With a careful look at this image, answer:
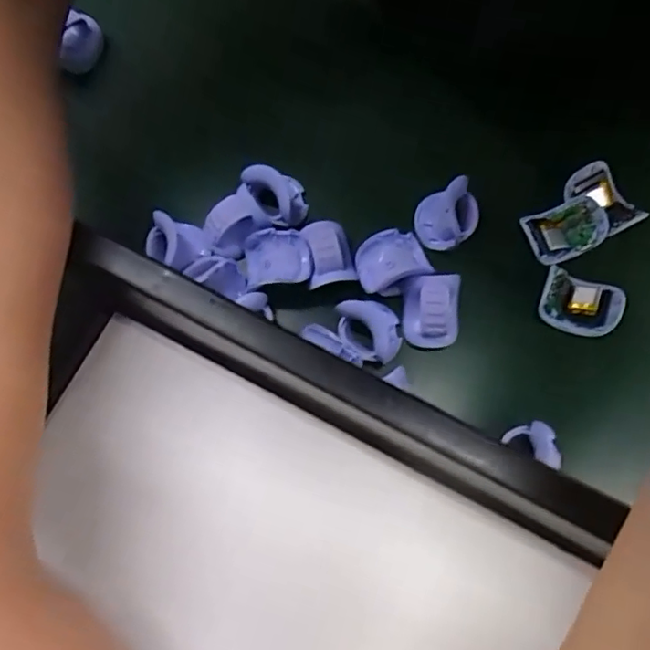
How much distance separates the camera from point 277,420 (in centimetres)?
29.6

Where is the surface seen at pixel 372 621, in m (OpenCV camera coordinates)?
(0.022, 0.134, 0.255)

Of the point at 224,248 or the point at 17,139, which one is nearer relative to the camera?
the point at 17,139

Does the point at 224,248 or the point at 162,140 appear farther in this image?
the point at 162,140

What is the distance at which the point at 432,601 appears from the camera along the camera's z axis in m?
0.25

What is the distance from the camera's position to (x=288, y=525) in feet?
0.92

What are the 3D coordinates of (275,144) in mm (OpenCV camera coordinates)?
(-41, -150, 468)

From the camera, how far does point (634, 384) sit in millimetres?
364

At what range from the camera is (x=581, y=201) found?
0.31m

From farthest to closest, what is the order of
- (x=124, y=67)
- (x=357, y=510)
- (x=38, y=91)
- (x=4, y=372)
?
(x=124, y=67)
(x=357, y=510)
(x=38, y=91)
(x=4, y=372)

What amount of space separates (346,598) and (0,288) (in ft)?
0.65

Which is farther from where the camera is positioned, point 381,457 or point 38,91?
point 381,457

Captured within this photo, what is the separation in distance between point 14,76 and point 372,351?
197mm

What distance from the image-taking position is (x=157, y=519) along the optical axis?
27.4 cm

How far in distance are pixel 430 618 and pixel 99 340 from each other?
0.21 metres

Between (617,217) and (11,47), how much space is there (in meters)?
0.30

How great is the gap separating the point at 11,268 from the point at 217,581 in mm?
167

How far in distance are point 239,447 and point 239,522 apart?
37mm

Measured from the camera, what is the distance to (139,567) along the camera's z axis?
0.26m

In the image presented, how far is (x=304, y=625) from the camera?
25.9 centimetres

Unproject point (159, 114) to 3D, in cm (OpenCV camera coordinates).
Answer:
(-12.3, -15.6, 41.9)

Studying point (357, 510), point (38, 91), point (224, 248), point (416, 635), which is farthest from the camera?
point (224, 248)

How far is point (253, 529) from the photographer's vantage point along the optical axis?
0.911 feet
